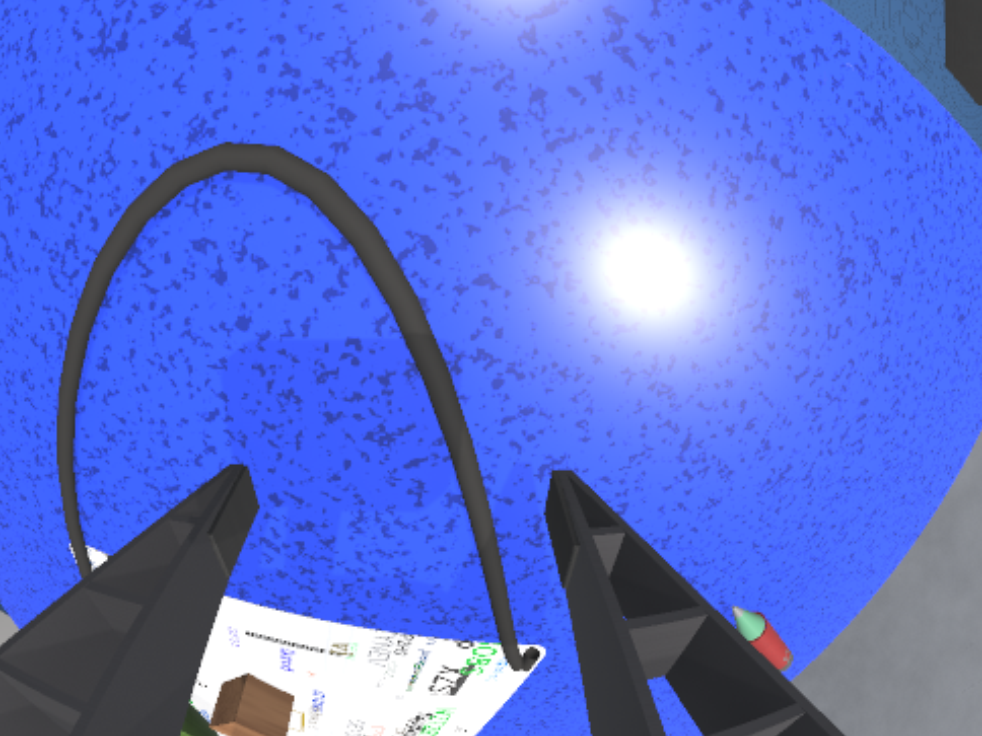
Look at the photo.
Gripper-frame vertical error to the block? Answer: Offset is 156 mm down.
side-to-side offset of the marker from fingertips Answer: It comes to 167 mm to the right.
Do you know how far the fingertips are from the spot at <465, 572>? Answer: That's about 63 mm.
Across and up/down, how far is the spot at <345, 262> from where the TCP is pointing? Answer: Jog 12 mm to the left and 48 mm up.
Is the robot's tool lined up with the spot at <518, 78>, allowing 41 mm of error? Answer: No.
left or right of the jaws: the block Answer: Going by the photo, left.
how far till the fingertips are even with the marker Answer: Around 7 mm to go.
